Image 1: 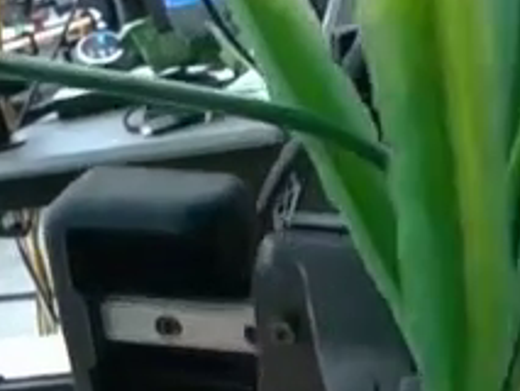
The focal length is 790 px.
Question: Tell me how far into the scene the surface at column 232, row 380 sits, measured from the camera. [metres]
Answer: 0.189m

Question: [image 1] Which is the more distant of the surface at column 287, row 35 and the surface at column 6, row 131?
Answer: the surface at column 6, row 131

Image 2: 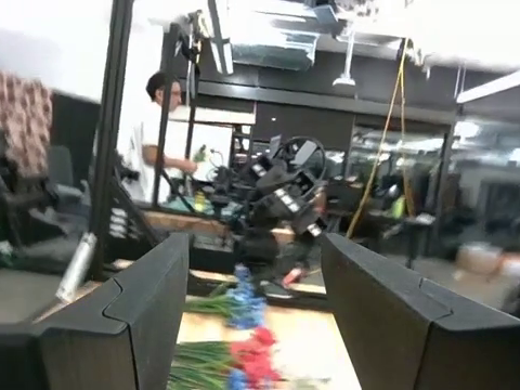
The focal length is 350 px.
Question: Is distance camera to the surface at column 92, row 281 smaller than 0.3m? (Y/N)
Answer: N

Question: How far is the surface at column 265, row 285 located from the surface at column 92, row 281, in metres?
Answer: 0.379m

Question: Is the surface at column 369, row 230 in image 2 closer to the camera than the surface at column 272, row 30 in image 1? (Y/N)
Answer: N

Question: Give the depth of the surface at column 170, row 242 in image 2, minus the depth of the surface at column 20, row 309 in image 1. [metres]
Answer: -3.157m

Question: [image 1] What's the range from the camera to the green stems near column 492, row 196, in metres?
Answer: 0.073m

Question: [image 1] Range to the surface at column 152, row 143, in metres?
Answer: 0.924m

